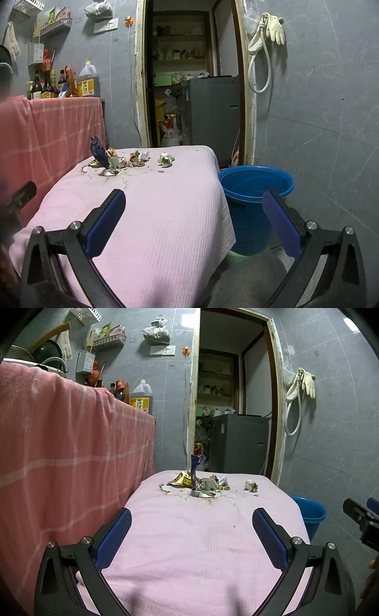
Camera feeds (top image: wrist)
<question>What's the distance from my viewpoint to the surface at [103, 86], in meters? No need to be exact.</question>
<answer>Approximately 0.80 meters.</answer>
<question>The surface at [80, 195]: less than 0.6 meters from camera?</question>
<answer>Yes</answer>
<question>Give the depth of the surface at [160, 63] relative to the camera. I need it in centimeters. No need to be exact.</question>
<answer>The surface at [160, 63] sits about 193 centimeters away.</answer>
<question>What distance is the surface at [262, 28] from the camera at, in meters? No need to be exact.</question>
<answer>Looks like 0.65 meters.</answer>
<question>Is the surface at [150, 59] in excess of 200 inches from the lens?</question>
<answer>No</answer>
